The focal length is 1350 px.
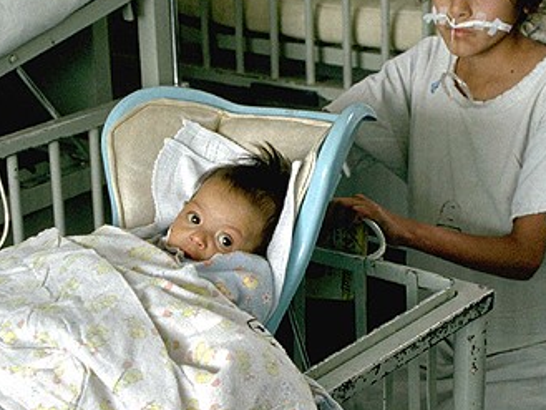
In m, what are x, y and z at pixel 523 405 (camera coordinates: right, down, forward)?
(0.36, 0.29, 1.94)

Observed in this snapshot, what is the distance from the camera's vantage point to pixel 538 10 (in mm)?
1976

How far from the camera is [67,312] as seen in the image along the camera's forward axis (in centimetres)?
137

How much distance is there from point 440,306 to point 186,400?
0.37 m

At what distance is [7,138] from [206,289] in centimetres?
60

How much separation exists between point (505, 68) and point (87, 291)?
80 centimetres

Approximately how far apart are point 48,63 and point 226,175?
91 cm

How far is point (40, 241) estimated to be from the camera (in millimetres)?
1574

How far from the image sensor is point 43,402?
4.39 ft

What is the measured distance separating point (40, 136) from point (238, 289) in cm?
56

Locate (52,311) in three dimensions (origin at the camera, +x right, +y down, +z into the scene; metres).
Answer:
(-0.22, 0.11, 1.37)

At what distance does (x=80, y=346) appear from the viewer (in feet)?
4.31

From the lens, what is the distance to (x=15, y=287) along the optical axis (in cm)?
146

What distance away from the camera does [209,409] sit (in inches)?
49.7

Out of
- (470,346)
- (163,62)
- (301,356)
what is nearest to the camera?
(470,346)

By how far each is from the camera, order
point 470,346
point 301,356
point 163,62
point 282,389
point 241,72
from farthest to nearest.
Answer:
point 241,72, point 163,62, point 301,356, point 470,346, point 282,389

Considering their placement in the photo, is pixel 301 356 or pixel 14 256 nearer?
pixel 14 256

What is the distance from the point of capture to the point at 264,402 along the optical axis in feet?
4.26

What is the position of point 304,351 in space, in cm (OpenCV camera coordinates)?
(4, 20, 188)

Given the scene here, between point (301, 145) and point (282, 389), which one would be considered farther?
point (301, 145)

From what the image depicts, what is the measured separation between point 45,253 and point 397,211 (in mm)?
1237

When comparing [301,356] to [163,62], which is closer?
[301,356]

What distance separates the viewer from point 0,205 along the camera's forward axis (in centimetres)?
222
